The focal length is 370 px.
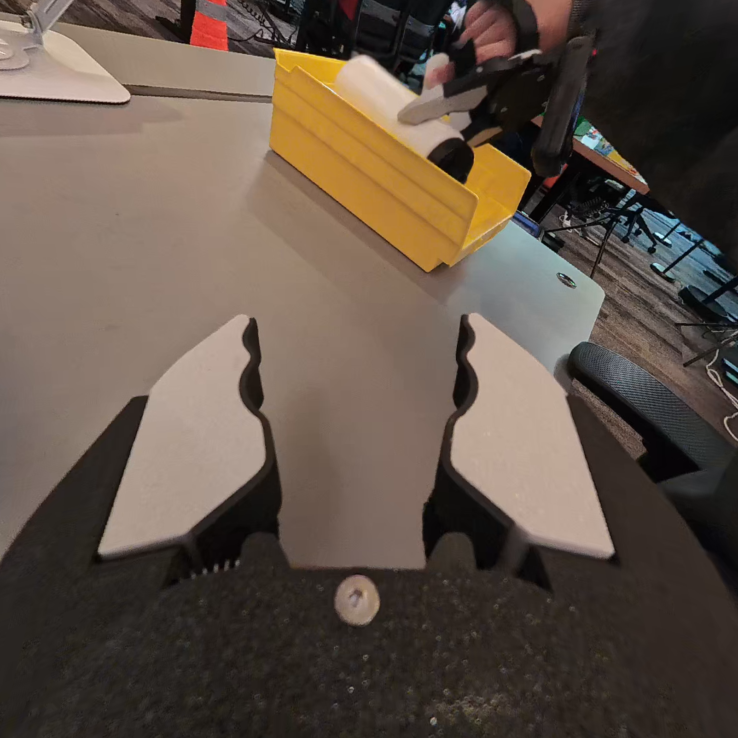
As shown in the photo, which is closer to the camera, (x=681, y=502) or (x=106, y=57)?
(x=681, y=502)

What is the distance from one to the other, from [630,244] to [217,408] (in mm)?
4471

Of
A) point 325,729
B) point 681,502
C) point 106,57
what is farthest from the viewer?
point 106,57

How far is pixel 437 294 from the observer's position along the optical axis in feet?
1.319

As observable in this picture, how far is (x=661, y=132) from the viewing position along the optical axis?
33.5 centimetres

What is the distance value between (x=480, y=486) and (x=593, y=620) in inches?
0.90

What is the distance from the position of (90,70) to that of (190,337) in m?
0.395

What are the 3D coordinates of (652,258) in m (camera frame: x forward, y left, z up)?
(3.536, -2.701, 1.085)

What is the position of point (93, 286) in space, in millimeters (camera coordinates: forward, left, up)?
(239, 184, 56)

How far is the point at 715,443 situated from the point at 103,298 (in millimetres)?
572

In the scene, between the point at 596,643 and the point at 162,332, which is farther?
the point at 162,332

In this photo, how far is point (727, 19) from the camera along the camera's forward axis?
0.274 m

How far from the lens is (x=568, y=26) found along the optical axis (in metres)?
0.333

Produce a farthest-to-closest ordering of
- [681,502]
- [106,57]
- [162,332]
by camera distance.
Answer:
[106,57] > [681,502] > [162,332]

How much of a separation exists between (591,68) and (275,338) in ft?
1.276

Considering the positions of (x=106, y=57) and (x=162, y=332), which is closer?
(x=162, y=332)

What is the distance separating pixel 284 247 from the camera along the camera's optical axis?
1.130 ft

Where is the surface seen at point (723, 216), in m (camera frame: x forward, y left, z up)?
(0.326, -0.314, 0.138)

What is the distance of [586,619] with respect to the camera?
50 millimetres

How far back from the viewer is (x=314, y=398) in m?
0.258

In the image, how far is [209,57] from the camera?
0.555 meters

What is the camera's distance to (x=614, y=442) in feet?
0.259

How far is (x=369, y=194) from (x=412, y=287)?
0.390ft
